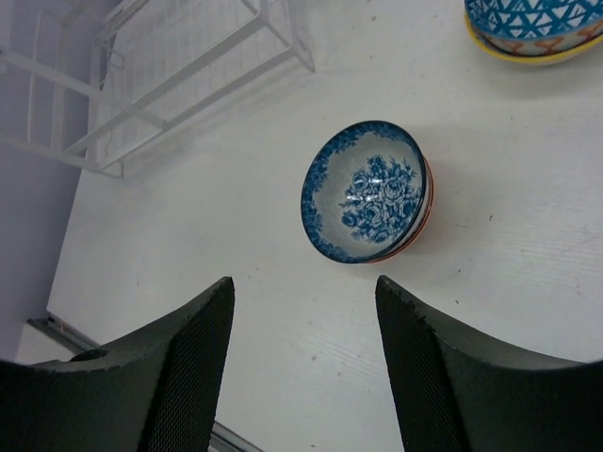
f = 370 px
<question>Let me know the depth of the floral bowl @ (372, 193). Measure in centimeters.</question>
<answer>34.1cm</answer>
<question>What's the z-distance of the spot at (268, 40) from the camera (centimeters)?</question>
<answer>48.7cm</answer>
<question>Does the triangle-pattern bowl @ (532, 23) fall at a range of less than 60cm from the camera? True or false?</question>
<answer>true</answer>
